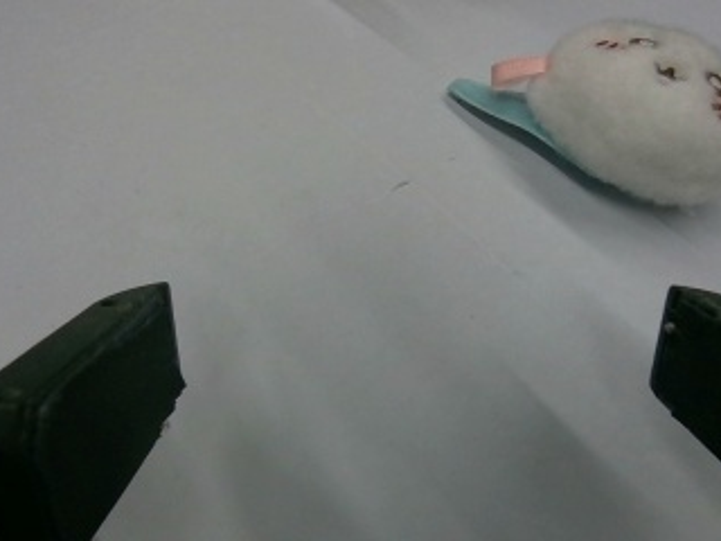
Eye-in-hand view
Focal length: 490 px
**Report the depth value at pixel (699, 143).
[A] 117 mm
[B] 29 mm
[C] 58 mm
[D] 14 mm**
A

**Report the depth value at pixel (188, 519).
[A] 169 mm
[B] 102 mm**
B

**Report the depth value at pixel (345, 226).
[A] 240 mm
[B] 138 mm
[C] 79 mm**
B

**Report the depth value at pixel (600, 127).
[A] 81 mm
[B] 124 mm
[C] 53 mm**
B

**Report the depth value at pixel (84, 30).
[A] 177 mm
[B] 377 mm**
A

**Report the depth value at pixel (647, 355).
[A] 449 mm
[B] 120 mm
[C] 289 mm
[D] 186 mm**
B

